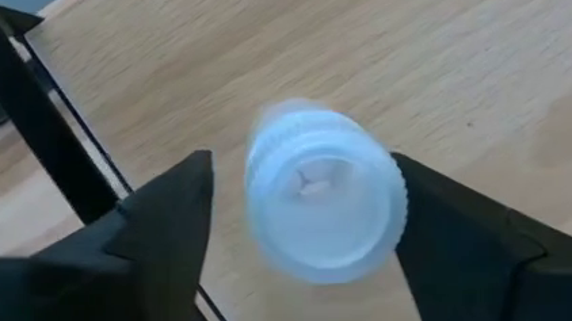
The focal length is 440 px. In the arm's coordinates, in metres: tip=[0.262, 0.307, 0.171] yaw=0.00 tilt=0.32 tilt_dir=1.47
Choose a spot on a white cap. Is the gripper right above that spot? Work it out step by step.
White cap: at (324, 182)
Going straight down, the gripper lands at: (306, 173)
Offset right in the image ≈ 0.001 m
Offset up in the image ≈ 0.004 m
Image right, in the arm's axes = (cos(yaw), sin(yaw)) = (cos(0.00), sin(0.00)) = (1.000, 0.000)
Image up, in the arm's axes = (-sin(yaw), cos(yaw)) = (0.000, 1.000)
Move = offset right × image right + offset up × image up = 0.001 × (1.000, 0.000) + 0.004 × (0.000, 1.000) = (0.001, 0.004) m
Goal = tip + move = (0.262, 0.307) + (0.001, 0.004) = (0.263, 0.311) m
Length of the move = √(0.001² + 0.004²) = 0.004 m
Lined up (within 0.02 m)? 0.004 < 0.02, so yes
